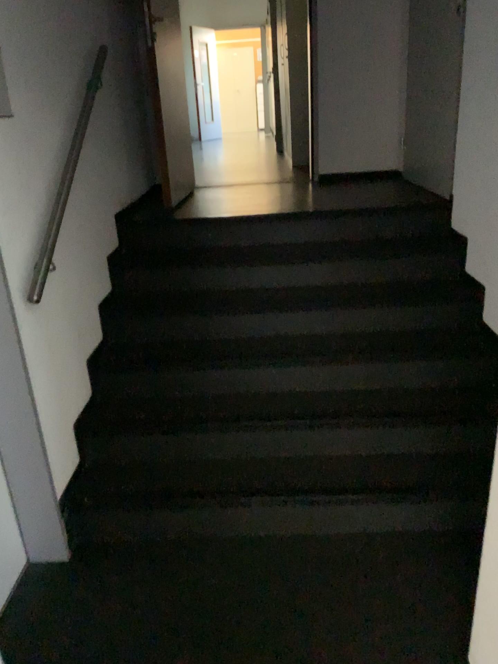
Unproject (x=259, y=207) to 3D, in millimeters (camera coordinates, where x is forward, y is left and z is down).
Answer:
(3406, -70, -718)

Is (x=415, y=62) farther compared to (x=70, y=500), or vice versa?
(x=415, y=62)

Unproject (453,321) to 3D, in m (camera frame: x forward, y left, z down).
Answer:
(2.66, -0.98, -0.01)

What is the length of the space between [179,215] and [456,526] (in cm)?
234

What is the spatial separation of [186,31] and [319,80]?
3.19ft

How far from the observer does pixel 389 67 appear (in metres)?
3.92

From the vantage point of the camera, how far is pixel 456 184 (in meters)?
2.79

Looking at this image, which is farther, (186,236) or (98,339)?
(186,236)

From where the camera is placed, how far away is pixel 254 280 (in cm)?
289

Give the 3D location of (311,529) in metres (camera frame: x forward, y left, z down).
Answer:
(2.16, -0.25, 0.80)

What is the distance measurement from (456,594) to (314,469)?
66 cm

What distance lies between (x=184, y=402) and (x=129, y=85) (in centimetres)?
224

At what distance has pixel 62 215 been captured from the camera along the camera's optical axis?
2252 mm

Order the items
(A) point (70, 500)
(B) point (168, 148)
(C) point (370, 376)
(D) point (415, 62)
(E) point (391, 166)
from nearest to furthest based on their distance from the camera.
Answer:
(A) point (70, 500)
(C) point (370, 376)
(D) point (415, 62)
(B) point (168, 148)
(E) point (391, 166)

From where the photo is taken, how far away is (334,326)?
2.69m

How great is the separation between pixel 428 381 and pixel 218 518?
3.62 feet

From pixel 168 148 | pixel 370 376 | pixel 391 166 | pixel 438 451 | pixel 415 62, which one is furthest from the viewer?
pixel 391 166

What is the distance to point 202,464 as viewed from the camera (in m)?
2.31

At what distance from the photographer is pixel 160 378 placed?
258 cm

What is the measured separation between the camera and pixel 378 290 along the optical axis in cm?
280

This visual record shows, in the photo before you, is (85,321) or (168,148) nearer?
(85,321)

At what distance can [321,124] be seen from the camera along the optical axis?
407cm

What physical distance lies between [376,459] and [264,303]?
3.13ft
